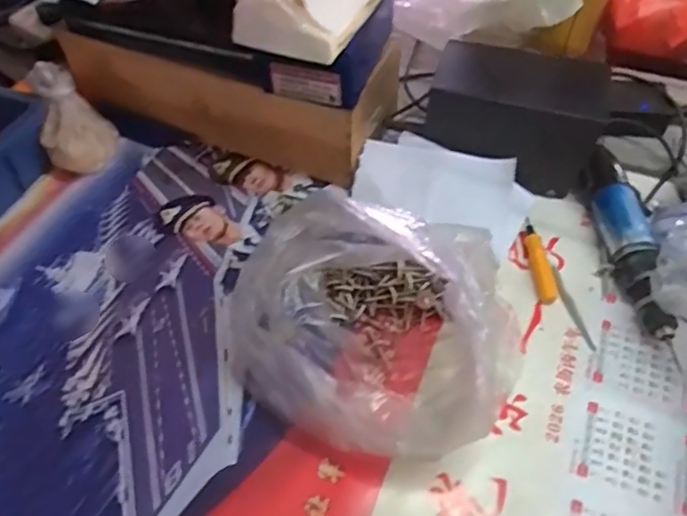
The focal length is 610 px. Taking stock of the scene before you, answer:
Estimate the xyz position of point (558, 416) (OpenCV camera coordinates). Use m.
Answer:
(0.165, 0.122, 0.470)

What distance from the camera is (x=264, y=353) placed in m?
0.466

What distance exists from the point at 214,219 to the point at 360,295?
0.175m

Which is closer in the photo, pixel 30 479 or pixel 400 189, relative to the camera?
pixel 30 479

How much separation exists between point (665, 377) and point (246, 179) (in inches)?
16.83

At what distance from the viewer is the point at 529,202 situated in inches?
23.37

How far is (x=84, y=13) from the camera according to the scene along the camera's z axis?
1.910 feet

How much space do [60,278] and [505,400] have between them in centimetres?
40.3

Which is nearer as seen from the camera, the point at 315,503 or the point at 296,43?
the point at 315,503

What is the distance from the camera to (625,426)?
0.466 m

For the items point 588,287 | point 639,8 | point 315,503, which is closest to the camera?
point 315,503

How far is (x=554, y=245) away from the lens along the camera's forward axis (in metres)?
0.574

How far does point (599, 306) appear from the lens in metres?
0.534

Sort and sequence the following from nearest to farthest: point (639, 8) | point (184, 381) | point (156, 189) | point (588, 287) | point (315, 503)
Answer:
point (315, 503) < point (184, 381) < point (588, 287) < point (156, 189) < point (639, 8)

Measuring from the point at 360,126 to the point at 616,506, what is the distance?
1.258 ft

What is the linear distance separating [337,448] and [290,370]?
67 mm

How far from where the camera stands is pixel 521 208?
1.908ft

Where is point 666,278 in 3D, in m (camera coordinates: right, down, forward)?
(0.261, 0.016, 0.494)

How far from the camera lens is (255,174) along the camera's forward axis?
64.4 centimetres

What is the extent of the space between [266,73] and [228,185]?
135 millimetres

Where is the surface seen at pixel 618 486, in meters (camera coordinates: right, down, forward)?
(0.195, 0.162, 0.436)

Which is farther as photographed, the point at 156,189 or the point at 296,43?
the point at 156,189

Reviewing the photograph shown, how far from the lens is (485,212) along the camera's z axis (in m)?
0.572
